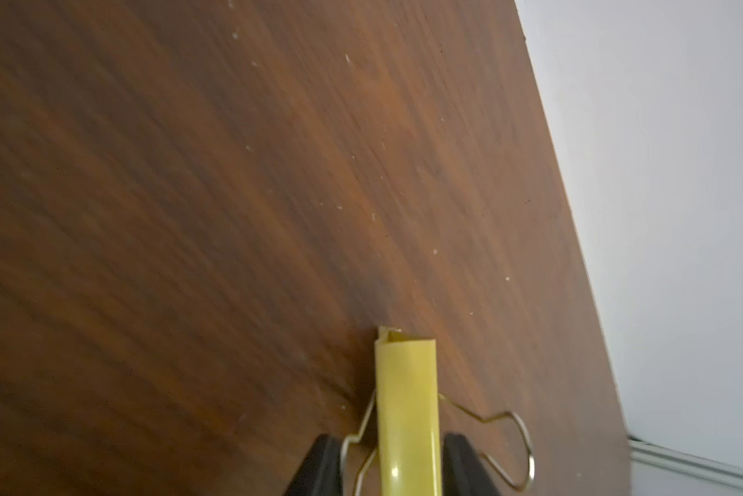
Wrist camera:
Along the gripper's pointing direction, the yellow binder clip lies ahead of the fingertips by 1.9 cm.
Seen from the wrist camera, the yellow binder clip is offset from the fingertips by 0.6 cm to the right.
